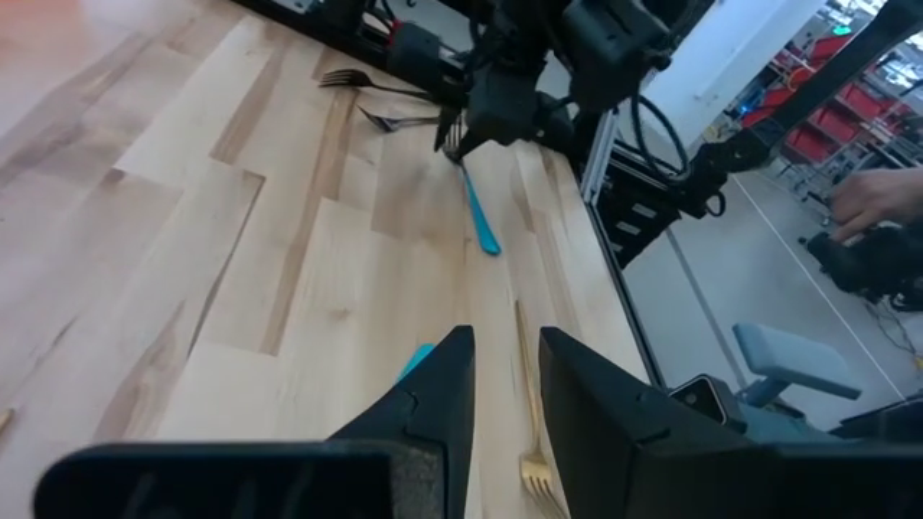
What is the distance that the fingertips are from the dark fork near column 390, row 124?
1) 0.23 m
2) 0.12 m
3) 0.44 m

3

